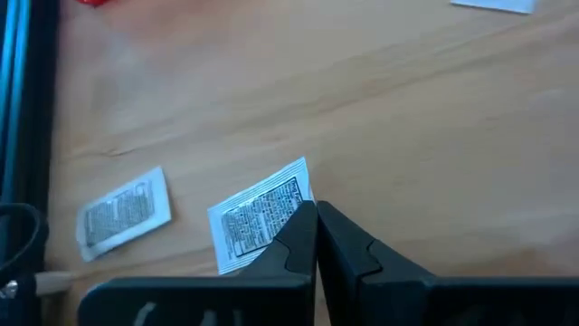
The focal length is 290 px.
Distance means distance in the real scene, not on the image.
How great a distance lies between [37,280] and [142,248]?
5.5cm

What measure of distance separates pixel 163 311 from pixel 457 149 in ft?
0.386

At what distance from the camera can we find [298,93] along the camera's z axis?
143 mm

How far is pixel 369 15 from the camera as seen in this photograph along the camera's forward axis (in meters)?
0.140

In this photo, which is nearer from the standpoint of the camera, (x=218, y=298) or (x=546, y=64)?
(x=218, y=298)

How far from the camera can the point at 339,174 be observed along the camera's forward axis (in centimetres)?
12.8

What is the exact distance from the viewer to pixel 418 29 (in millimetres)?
132

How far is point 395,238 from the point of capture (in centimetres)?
11.6

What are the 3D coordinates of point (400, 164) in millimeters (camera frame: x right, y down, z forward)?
(45, -1, 122)

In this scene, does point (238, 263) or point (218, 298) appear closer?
point (218, 298)

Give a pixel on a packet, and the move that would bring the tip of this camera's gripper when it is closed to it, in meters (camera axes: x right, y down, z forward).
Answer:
[258,217], offset (-0.026, 0.005, 0.025)

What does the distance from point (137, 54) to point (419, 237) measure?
0.188m

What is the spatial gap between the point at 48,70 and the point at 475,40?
257 millimetres

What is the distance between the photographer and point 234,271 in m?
0.132

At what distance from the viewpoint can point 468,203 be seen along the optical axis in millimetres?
111

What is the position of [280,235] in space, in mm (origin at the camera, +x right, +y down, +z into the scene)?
(-3, 18, 76)

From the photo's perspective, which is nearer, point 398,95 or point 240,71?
point 398,95

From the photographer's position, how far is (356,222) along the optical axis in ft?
0.401
